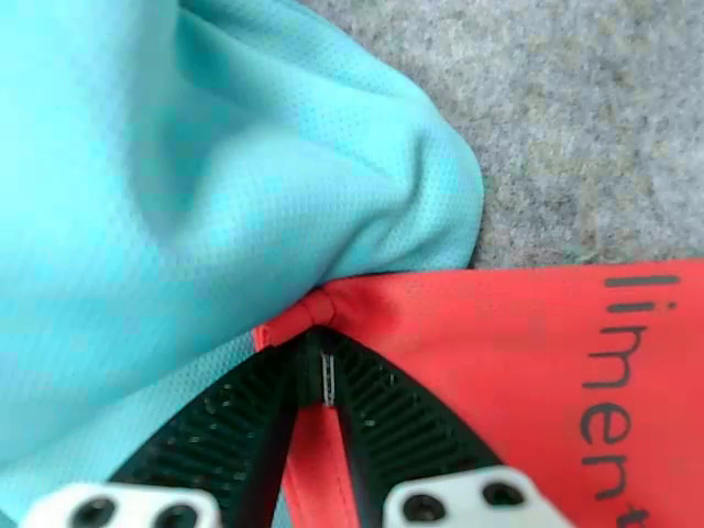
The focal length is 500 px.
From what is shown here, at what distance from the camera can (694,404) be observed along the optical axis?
12.7 centimetres

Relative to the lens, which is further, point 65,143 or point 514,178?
point 514,178

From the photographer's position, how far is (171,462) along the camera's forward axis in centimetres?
8.6

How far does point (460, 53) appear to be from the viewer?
13.3 centimetres

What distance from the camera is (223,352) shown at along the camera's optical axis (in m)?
0.125

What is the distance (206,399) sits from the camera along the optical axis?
3.99 inches

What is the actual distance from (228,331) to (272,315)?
1.1 centimetres

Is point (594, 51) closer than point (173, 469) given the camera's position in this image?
No

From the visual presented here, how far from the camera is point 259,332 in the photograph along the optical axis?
0.402 feet

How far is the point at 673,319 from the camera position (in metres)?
0.125

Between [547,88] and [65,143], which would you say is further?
[547,88]

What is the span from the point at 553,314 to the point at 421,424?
0.051 metres

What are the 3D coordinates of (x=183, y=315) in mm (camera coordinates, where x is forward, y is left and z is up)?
(101, 32, -12)

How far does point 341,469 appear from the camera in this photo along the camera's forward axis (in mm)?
126

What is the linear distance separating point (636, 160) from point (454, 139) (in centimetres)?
5.3

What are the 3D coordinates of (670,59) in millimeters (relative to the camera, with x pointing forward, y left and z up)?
(132, -87, 52)

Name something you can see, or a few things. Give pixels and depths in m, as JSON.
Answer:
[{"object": "teal shirt", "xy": [199, 187], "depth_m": 0.102}]

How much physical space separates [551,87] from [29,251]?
12.8cm
